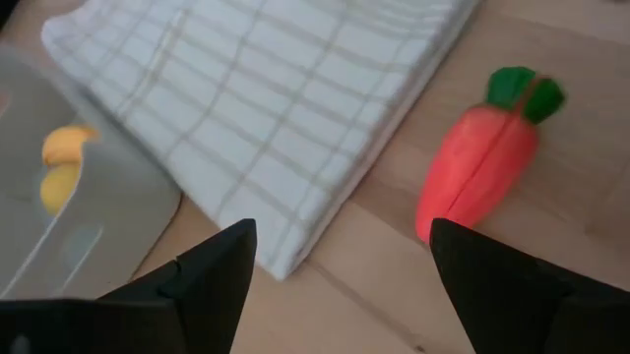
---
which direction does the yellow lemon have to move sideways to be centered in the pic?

right

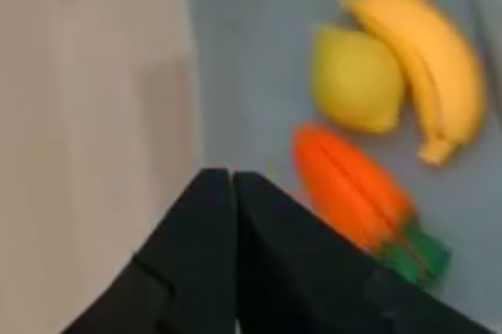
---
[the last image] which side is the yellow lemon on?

right

